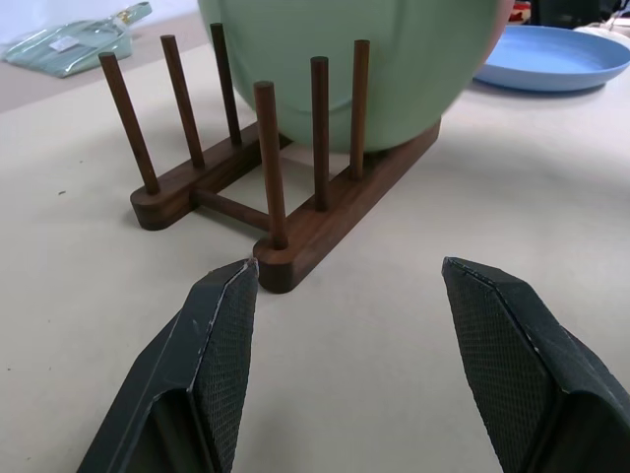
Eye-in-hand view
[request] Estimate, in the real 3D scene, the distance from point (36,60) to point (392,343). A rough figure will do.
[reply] 568 millimeters
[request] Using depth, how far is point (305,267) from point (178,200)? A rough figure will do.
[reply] 94 millimeters
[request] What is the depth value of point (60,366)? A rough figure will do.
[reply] 159 millimeters
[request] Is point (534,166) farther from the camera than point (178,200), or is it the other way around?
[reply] point (534,166)
